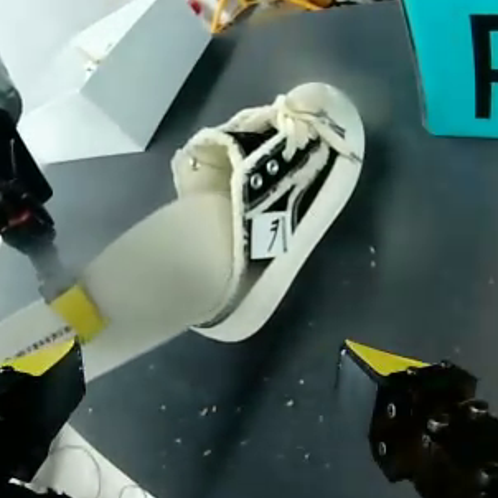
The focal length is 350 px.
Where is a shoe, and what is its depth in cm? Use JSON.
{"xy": [286, 157], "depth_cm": 25.3}
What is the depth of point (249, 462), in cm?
22.3
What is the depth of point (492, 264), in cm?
19.5
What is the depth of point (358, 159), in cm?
28.1
